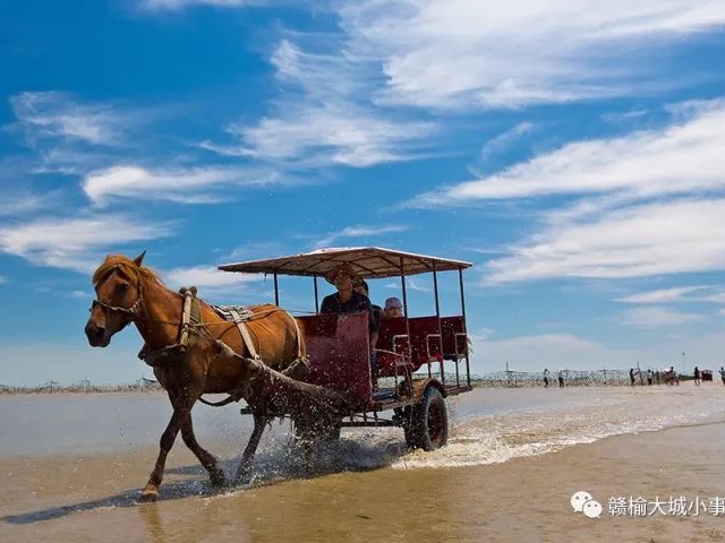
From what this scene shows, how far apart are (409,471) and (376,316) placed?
7.89 feet

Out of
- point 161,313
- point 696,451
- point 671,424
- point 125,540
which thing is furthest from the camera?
point 671,424

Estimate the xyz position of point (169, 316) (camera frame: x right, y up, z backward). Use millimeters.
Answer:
(-1901, -442, -7317)

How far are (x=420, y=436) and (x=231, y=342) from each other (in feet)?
11.8

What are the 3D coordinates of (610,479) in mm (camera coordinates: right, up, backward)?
(2597, -2184, -7900)

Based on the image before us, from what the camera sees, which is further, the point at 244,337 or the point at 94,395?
the point at 94,395

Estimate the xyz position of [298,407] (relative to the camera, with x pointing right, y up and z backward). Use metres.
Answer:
(-0.78, -1.67, -9.10)

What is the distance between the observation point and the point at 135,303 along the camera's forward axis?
6.97m

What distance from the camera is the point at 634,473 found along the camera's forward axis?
826 centimetres

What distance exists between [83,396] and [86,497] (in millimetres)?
62907

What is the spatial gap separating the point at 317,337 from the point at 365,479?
1831mm

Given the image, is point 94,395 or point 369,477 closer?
point 369,477

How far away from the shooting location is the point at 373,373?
385 inches

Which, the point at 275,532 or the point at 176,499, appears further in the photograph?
the point at 176,499

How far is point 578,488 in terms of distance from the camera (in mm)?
7355

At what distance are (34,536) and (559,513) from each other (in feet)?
13.8

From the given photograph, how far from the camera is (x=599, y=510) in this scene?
6.17m

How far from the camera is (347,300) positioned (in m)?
9.79

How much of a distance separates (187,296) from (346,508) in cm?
264

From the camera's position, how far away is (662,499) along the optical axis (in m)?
6.60

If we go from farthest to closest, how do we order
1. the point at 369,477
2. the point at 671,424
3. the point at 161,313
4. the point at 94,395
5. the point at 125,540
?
the point at 94,395 > the point at 671,424 > the point at 369,477 > the point at 161,313 > the point at 125,540

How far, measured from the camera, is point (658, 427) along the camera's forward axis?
14.9m

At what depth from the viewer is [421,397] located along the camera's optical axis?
10293 millimetres
